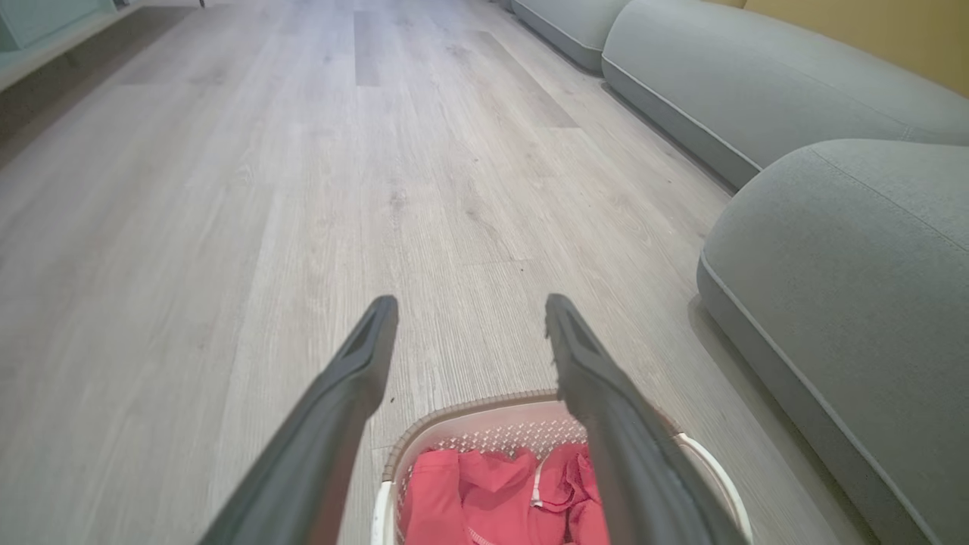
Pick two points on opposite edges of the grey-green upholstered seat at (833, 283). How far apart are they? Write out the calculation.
Actual size ≈ 46.1 cm
Opposite edges: (833, 140), (833, 476)
Size in the image = 476 - 140 = 336 px
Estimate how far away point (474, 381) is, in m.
0.561
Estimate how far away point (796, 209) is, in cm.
49.1
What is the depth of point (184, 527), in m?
0.392
